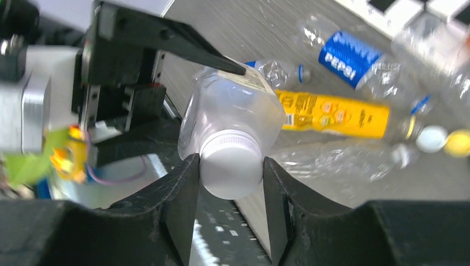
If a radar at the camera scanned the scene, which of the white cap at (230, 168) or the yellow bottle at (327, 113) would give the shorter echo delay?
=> The white cap
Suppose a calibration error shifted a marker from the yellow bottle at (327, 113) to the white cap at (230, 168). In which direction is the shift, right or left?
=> Left
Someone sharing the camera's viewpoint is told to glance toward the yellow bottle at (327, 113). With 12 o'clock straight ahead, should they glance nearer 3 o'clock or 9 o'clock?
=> 3 o'clock
